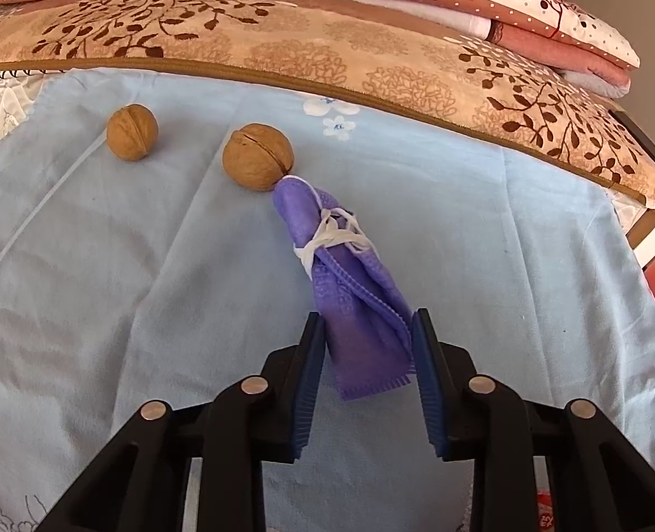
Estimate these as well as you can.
The purple mask @ (345, 278) sits 12 cm from the camera.
A straight line from the spot at (241, 404) to the purple mask @ (345, 278) would be 6 cm long.
Relative to the camera, the spot at (173, 27) sits at a depth of 30 cm.
Of the spot at (219, 293) and the spot at (108, 150), the one with the larger depth is the spot at (108, 150).
The camera's distance to the spot at (414, 412) comes out to 13 cm.
The photo places the spot at (241, 404) at a depth of 8 cm.
The spot at (113, 140) appears at a camera distance of 16 cm.
